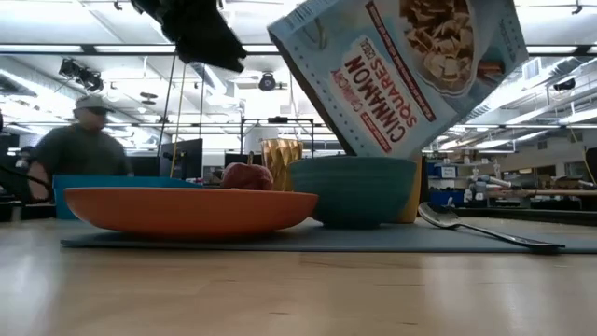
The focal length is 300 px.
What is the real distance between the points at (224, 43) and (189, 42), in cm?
8.5
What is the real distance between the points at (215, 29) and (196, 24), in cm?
2.2
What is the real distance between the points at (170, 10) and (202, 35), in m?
0.042
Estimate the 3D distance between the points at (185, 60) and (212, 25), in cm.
10.9
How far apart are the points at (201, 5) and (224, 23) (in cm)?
2.9
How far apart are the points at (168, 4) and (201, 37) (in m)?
0.051
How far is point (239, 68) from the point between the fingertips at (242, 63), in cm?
2.3
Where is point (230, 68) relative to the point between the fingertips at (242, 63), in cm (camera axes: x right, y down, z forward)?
-2.0, 0.1, 1.9
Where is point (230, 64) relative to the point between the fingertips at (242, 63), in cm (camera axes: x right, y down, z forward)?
-2.0, -0.4, 1.9
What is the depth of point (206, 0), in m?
0.330
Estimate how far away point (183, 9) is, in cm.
31.9
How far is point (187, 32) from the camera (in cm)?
33.4
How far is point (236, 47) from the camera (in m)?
0.354
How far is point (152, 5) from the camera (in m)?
0.345
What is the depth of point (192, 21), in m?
0.329
